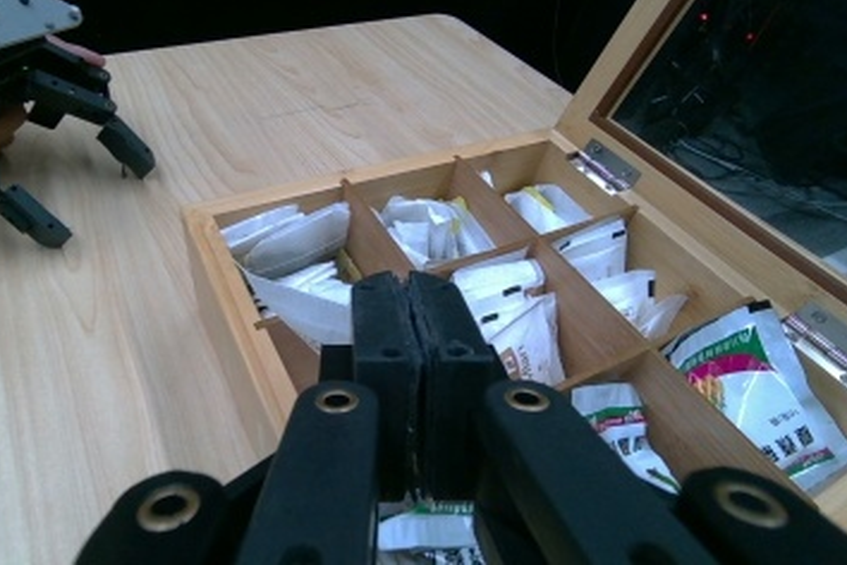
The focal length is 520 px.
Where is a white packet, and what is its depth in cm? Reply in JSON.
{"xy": [733, 355], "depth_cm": 22.3}
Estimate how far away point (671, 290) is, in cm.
26.6
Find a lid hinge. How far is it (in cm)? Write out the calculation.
Location: (596, 161)
Edge pixels: (583, 151), (631, 187)
Size in the image = √((631 - 583)² + (187 - 151)²) = 60 px
Actual size ≈ 3.5 cm
Depth = focal length × actual size / size in the image = 520 × 3.5 / 60 = 30.3 cm
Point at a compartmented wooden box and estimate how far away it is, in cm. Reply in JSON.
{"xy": [723, 259], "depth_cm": 25.0}
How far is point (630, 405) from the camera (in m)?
0.21
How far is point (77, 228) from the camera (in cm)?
32.6
